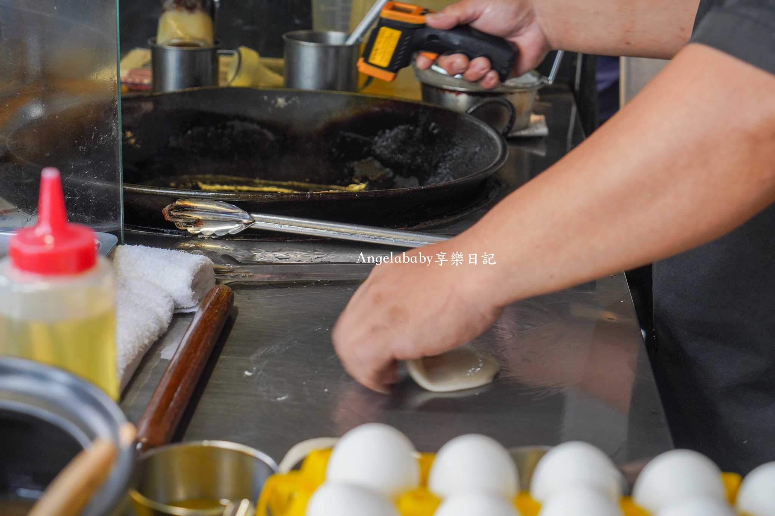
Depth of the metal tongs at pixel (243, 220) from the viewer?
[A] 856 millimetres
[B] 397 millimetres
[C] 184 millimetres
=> A
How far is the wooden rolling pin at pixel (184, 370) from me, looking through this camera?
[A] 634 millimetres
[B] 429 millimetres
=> A
